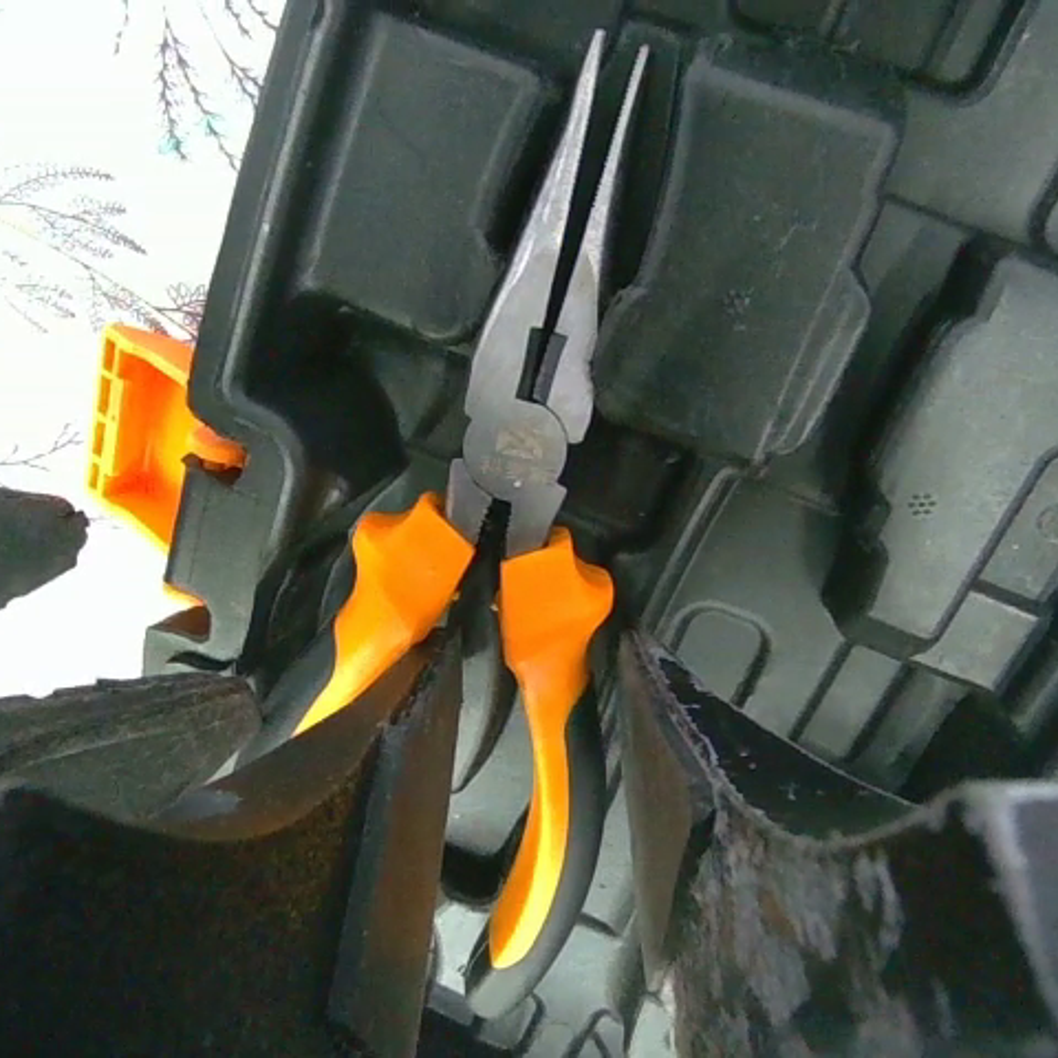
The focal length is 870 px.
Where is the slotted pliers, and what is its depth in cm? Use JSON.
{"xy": [530, 369], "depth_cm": 12.8}
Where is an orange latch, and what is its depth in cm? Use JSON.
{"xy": [148, 428], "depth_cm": 16.9}
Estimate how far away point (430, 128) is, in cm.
11.8
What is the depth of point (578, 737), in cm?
14.0
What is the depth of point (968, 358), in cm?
11.5
